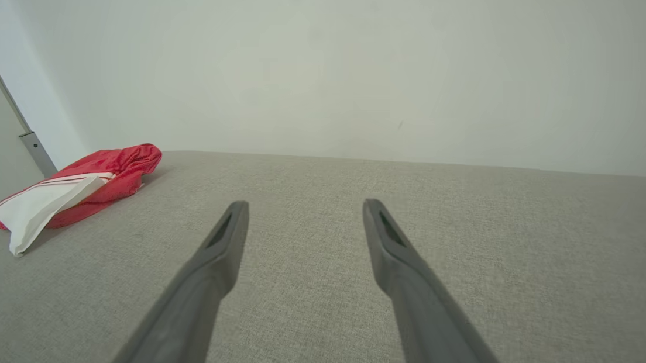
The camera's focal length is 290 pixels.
[INFO] viewer distance to the garment at pixel column 75, row 193: 13.5 inches.
[INFO] point column 41, row 327 camera distance: 8.7 inches.
[INFO] how much farther point column 24, row 265 is than point column 63, row 346: 3.5 inches.
[INFO] more distant of point column 114, row 206 / point column 310, row 319: Point column 114, row 206.
[INFO] farther from viewpoint point column 399, row 75 vs point column 435, row 248: Point column 399, row 75.
